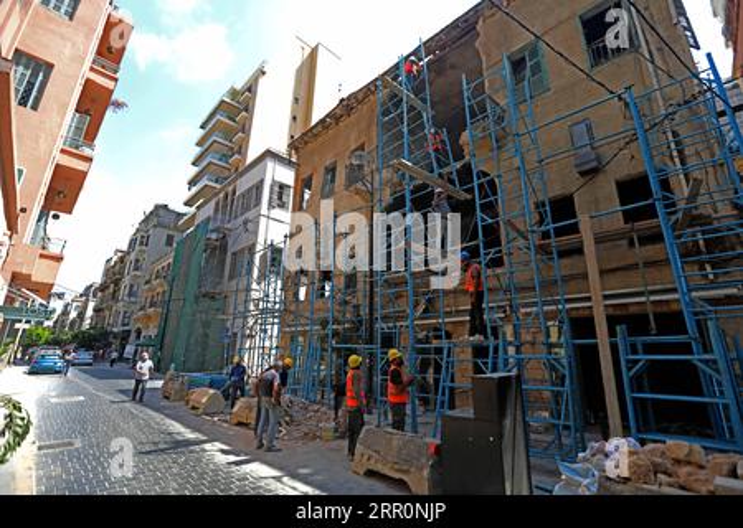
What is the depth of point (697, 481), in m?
3.273
